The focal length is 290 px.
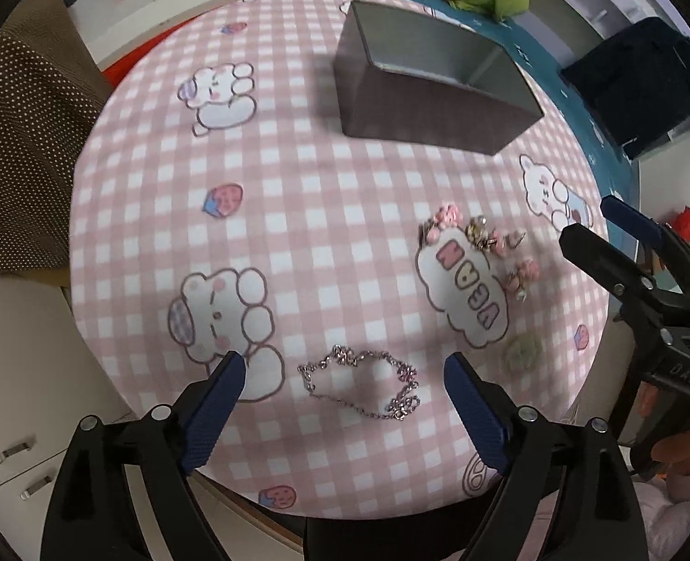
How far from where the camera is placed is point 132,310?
136mm

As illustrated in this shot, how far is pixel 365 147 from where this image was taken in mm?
184

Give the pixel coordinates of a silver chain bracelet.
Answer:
[360,381]

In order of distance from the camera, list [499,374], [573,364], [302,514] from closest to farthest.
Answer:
[302,514], [499,374], [573,364]

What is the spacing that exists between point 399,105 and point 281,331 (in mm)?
153

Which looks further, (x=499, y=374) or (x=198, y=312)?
(x=499, y=374)

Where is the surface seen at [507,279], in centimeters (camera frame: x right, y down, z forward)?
(12.5, -0.1, 19.3)

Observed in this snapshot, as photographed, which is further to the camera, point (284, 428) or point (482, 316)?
point (482, 316)

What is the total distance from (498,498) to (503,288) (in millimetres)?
178

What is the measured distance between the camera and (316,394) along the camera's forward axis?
0.505 feet

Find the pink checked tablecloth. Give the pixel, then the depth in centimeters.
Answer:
(298, 258), 16.3 centimeters

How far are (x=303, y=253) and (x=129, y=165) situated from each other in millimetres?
145

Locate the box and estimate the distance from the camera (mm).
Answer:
(418,109), 153 mm

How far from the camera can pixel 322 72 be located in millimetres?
188

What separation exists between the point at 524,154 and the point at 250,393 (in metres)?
0.311

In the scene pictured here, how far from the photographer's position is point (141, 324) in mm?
137

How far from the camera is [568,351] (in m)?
0.203

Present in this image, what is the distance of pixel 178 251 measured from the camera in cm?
14.8

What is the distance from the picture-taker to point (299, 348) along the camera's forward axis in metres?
0.156

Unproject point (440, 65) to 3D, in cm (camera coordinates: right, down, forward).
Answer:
(8.9, -20.1, 19.9)
